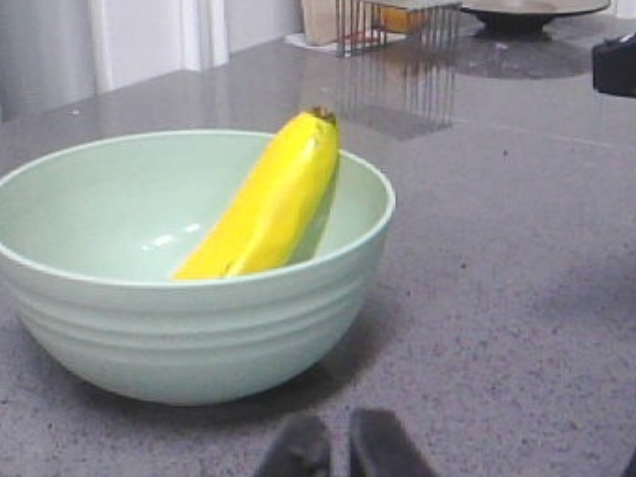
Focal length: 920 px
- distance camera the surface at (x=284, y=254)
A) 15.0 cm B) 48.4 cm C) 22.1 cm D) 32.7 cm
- B)
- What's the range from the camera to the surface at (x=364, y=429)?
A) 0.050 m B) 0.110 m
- B)
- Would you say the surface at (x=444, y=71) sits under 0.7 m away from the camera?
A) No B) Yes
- A)
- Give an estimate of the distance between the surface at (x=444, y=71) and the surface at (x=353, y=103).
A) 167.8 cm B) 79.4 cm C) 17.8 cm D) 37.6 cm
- C)
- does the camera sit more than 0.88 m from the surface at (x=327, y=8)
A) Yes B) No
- A)
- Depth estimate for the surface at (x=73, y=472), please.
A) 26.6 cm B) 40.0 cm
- B)
